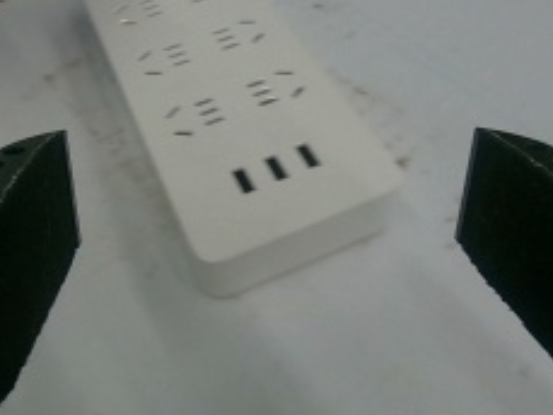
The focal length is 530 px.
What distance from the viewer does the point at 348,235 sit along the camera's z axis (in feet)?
0.696

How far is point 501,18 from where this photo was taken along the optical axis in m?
0.304

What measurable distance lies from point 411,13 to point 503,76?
66 mm

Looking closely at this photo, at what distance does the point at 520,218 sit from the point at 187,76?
0.576 ft

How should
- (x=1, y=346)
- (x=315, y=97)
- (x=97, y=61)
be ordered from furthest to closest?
(x=97, y=61)
(x=315, y=97)
(x=1, y=346)

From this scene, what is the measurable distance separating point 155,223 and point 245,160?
0.051 meters

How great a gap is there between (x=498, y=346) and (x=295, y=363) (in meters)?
0.074

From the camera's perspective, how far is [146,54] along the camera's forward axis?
246 millimetres

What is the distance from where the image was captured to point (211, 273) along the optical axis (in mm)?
191

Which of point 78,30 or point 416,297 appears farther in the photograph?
point 78,30

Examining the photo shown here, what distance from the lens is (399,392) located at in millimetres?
190

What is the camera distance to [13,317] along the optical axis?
0.080 meters

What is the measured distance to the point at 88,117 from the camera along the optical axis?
0.264 meters

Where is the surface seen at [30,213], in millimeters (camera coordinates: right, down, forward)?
(-43, 1, 88)

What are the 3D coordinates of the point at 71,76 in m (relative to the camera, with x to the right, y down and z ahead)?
(-0.115, -0.074, 0.282)

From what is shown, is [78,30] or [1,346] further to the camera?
[78,30]

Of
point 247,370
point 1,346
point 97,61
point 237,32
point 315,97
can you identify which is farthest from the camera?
point 97,61

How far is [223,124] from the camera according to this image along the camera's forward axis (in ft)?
0.724

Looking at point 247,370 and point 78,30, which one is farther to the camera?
point 78,30

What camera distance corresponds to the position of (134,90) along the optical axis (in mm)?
233

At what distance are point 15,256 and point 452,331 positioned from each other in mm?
165

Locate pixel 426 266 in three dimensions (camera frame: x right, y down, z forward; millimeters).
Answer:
(59, 23, 217)

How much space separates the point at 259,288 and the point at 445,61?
6.42 inches
